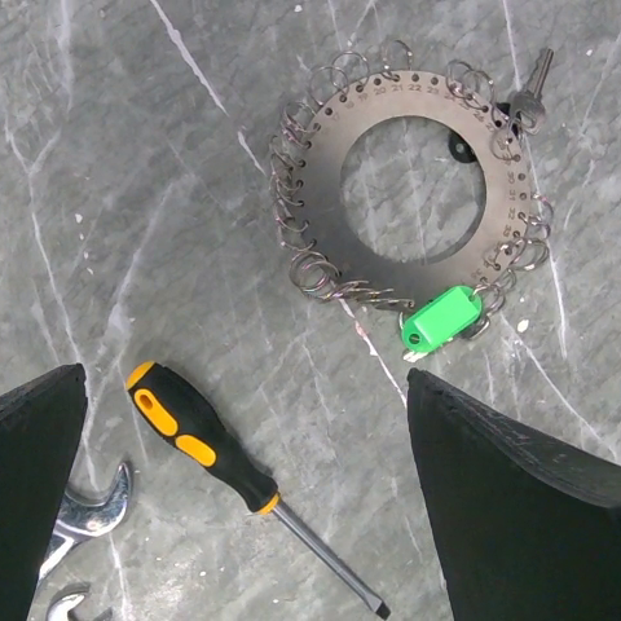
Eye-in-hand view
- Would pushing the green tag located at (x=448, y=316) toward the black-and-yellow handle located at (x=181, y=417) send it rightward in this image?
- No.
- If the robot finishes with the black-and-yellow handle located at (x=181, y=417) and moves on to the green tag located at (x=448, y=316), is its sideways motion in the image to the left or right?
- Right.
